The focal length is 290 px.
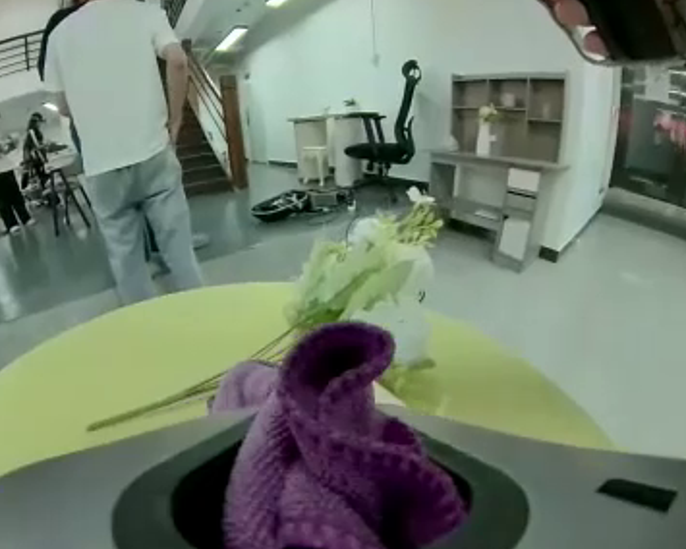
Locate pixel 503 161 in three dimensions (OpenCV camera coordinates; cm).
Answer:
(101.8, -70.2, 164.7)

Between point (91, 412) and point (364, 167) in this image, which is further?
point (364, 167)

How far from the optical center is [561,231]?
183.4cm

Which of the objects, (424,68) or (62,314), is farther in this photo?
(424,68)

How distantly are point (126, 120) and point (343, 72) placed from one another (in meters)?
2.95

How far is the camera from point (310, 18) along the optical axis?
2.95 metres

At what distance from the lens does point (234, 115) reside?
273.6 cm

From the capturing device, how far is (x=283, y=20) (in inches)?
130.84

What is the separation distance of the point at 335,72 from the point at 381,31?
0.83 m

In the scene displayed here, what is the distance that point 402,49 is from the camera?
7.427 feet

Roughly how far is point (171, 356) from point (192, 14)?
467.3 centimetres

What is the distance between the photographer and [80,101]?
642 millimetres

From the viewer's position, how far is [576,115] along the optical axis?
1451 millimetres

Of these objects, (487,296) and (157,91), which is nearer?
(157,91)

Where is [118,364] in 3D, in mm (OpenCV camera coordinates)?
(-227, 95, 244)

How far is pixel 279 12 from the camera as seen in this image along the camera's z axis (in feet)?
10.91

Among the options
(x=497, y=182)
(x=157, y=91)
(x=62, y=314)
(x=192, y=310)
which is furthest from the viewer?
(x=497, y=182)

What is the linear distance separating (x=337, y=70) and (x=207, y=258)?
9.227 feet

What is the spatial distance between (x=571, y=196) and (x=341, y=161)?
2.03m

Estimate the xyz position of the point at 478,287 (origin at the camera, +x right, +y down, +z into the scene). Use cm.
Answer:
(83.1, 8.1, 171.4)

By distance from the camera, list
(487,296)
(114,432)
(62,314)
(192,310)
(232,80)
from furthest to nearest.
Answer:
(232,80) > (487,296) > (62,314) > (192,310) > (114,432)

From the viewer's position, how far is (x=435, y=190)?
87.17 inches

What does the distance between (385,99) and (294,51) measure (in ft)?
6.30
